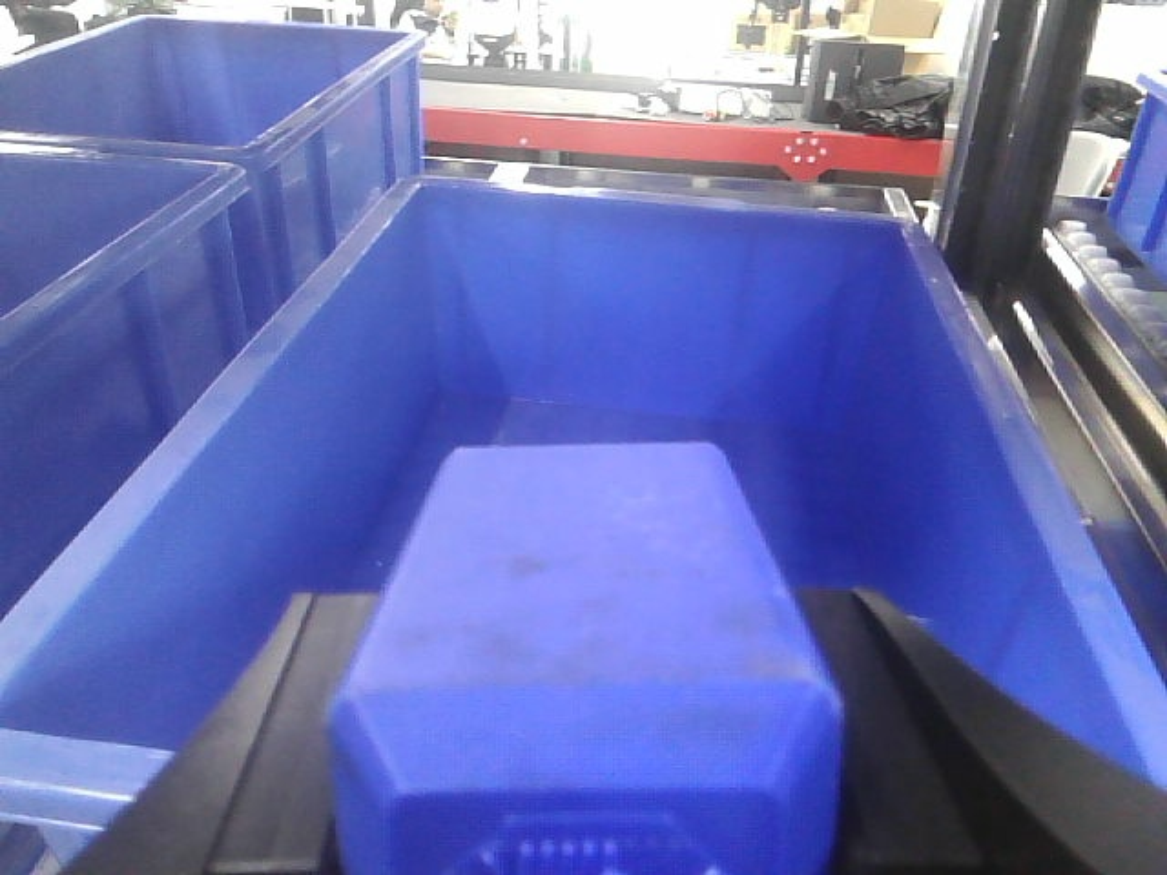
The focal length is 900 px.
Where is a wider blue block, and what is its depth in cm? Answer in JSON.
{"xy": [589, 691], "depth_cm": 6.9}
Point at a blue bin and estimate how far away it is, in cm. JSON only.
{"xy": [310, 104], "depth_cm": 76.8}
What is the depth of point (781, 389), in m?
0.672
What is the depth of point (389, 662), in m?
0.072
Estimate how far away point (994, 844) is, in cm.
6.7
